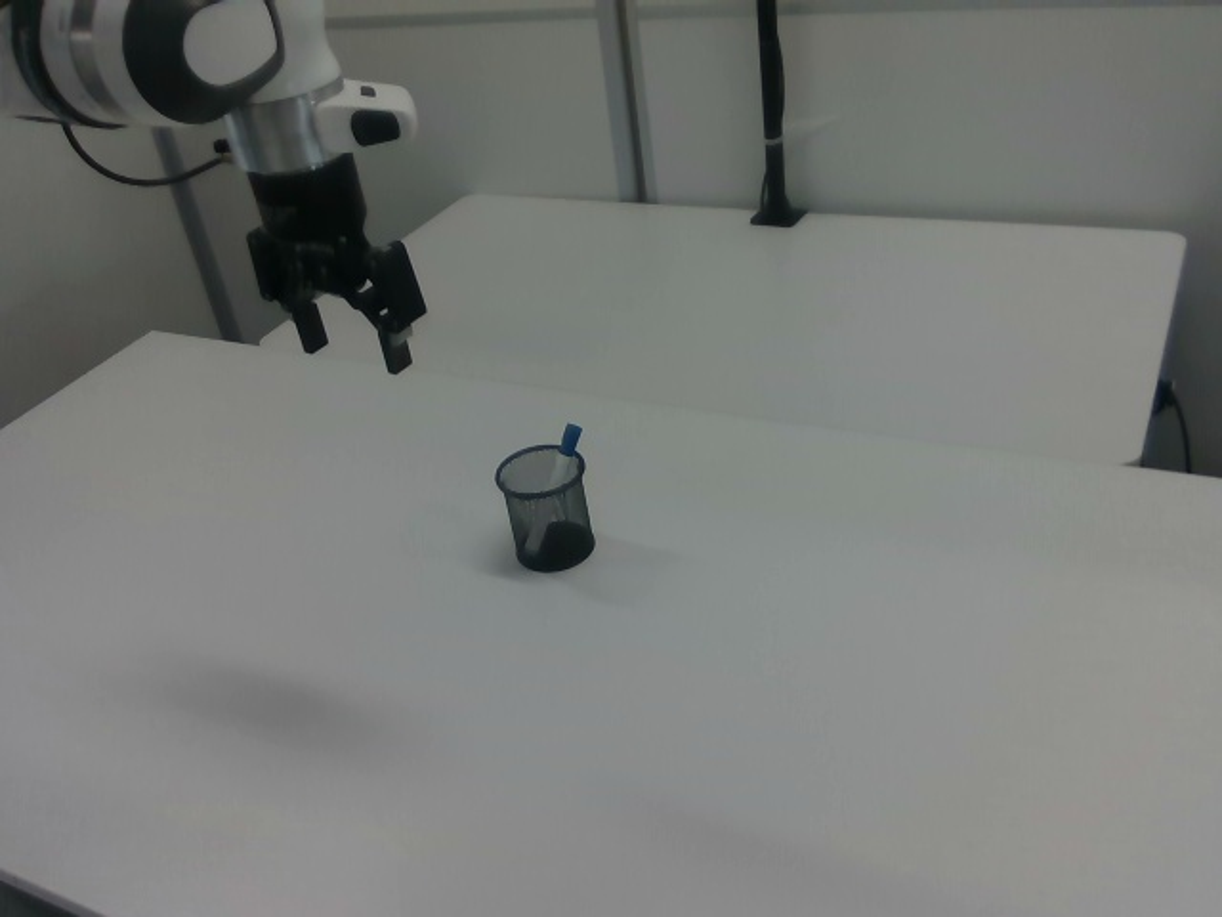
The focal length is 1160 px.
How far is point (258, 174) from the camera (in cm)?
82.6
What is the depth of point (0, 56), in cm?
69.6
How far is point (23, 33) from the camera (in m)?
0.688
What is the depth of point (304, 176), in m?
0.817
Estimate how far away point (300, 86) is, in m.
0.763
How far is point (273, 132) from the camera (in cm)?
77.0
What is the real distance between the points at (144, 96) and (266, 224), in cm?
16.5
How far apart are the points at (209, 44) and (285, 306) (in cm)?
26.4
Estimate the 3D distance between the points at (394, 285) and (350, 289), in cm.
3.9
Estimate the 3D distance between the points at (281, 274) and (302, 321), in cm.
4.3
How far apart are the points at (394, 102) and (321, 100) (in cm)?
4.9
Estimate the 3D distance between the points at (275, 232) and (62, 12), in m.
0.197
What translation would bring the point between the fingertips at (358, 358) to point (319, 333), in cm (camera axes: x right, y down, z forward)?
-3.5, -2.2, 1.9
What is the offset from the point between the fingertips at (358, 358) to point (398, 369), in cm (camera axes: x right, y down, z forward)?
3.7, 1.1, -3.1
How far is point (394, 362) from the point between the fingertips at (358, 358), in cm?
5.1
